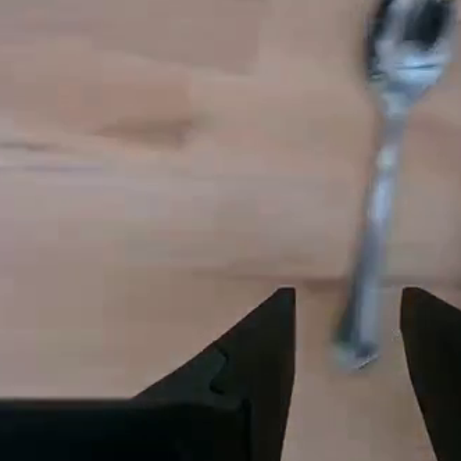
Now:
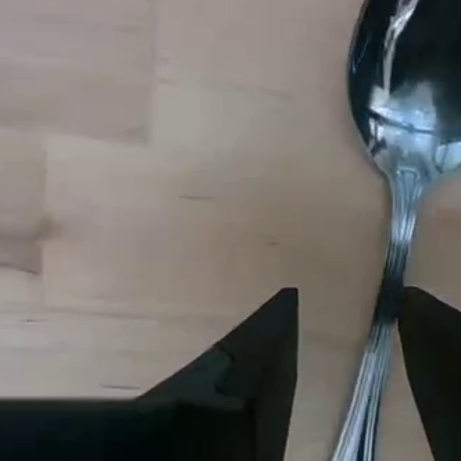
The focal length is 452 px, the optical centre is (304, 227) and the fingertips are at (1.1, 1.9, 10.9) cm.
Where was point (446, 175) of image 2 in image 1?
[418, 98]
